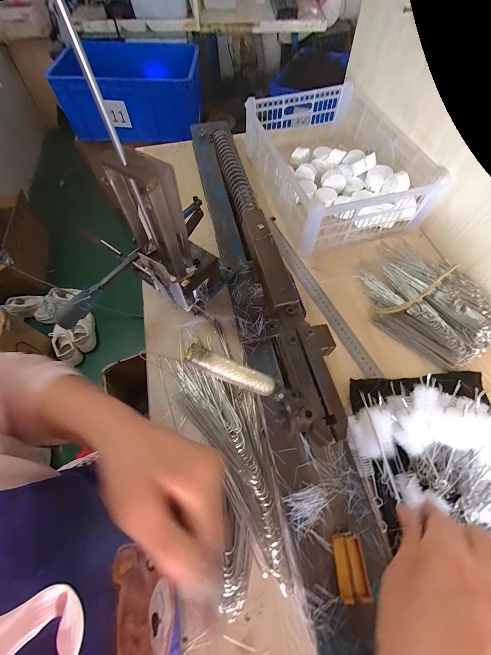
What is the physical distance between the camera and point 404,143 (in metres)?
0.53

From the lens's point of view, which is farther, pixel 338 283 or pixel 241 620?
pixel 338 283

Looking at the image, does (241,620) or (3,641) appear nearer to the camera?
(3,641)

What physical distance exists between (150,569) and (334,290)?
1.504 ft

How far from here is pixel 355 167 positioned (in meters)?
0.58

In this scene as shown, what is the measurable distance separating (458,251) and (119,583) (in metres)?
0.68

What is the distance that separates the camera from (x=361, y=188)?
57.5 cm

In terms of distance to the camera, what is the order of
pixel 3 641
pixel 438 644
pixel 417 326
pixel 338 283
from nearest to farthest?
pixel 3 641 → pixel 438 644 → pixel 417 326 → pixel 338 283

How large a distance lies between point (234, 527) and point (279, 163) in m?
0.65

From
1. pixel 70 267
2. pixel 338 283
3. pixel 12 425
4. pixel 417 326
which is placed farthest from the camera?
pixel 70 267

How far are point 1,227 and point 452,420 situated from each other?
1512 mm

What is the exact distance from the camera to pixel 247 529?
313mm

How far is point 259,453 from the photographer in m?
0.37

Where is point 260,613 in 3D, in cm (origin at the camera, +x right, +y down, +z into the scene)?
(1.7, 32.1, 29.1)

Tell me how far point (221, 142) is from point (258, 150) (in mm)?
233

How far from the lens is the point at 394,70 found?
0.51 metres

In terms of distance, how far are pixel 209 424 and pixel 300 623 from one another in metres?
0.24

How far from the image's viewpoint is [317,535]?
287 millimetres

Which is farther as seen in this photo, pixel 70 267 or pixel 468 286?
pixel 70 267

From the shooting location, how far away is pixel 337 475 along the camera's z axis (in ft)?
1.03

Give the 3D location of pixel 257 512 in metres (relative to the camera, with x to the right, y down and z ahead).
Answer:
(0.016, 0.232, 0.325)

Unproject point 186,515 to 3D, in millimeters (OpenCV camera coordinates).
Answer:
(-37, 118, 163)

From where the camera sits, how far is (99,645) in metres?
0.18
